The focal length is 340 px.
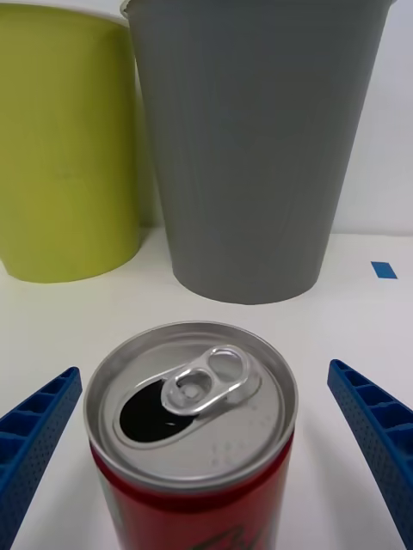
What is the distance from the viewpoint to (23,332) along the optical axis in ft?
0.916

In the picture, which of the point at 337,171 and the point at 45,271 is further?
the point at 45,271

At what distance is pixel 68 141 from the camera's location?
0.948 ft

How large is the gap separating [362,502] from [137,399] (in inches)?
5.37

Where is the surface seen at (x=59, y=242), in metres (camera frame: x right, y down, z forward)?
(-0.141, -0.035, 0.333)

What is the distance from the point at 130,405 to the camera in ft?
0.269

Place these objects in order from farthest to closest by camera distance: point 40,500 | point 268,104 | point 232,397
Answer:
1. point 268,104
2. point 40,500
3. point 232,397

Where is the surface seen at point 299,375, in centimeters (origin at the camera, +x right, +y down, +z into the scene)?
(6.5, 6.6, 22.7)

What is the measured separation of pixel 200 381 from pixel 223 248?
20.1 cm

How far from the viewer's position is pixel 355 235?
444 mm

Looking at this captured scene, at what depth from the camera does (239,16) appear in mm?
190

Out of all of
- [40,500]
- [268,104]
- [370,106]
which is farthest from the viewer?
[370,106]

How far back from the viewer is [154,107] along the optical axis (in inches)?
9.99

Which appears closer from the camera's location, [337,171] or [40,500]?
[40,500]

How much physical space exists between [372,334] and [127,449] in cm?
24.2

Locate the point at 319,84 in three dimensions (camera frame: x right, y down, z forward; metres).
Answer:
(0.075, -0.125, 0.216)

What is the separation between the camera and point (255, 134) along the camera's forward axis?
229 millimetres

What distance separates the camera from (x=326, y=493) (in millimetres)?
158

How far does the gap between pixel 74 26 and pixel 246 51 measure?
0.143m

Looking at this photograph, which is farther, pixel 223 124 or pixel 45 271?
pixel 45 271

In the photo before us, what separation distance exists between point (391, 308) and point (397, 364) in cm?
7.6

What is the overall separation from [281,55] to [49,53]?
17.4 cm

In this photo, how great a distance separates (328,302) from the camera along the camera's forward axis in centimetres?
30.6
